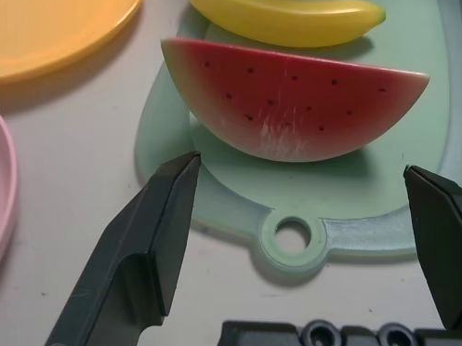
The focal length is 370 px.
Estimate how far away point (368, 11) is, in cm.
25.6
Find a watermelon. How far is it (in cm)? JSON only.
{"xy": [279, 106], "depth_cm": 17.5}
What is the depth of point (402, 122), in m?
0.223
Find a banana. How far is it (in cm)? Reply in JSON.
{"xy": [263, 16], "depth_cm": 25.3}
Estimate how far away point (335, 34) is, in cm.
25.8
